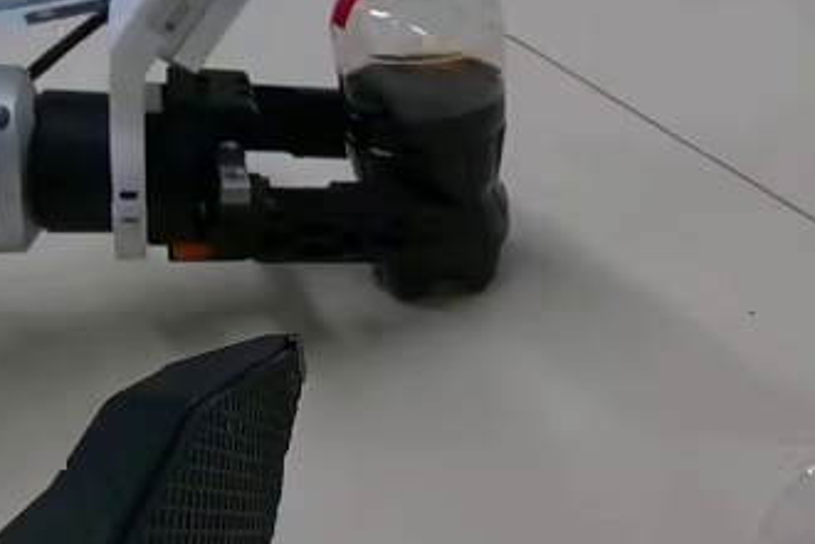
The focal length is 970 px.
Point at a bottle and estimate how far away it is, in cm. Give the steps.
Location: (418, 18)
Opposite edges: (339, 70), (502, 67)
Apparent size = sqrt((502 - 339)^2 + (70 - 67)^2) = 163 px
Actual size: about 5.6 cm
Distance = focal length * actual size / apparent size = 970 * 5.6 / 163 = 33.3 cm
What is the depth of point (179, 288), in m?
0.368
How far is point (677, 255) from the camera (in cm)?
39.2
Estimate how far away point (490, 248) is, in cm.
36.6
